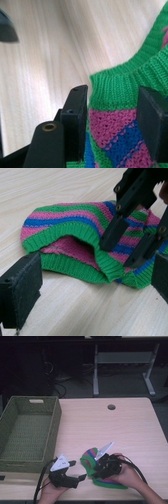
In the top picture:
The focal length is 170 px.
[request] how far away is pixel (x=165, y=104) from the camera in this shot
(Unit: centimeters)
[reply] 7.3 cm.
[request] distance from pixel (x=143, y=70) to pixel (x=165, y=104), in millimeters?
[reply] 33 mm.
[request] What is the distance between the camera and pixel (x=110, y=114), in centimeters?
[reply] 10.4 cm.
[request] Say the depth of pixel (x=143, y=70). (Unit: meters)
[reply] 0.101 m.
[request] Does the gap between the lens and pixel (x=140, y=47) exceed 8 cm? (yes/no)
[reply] Yes.
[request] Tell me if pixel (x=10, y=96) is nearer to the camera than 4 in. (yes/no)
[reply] No.
